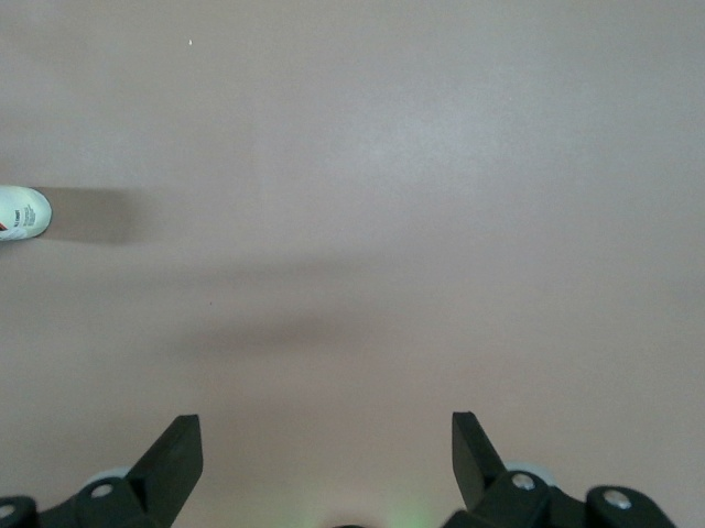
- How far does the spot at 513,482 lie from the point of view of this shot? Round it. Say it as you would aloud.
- Ten centimetres
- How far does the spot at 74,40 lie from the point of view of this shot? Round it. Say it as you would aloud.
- Fifty-seven centimetres
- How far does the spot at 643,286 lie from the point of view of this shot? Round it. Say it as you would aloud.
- Sixty-one centimetres
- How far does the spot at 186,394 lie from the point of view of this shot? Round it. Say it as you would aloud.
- Sixty-six centimetres
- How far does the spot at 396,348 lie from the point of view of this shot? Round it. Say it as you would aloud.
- Sixty-four centimetres
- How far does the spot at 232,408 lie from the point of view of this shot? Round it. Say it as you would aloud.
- Sixty-six centimetres
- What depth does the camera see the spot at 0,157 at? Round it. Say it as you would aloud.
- Sixty centimetres
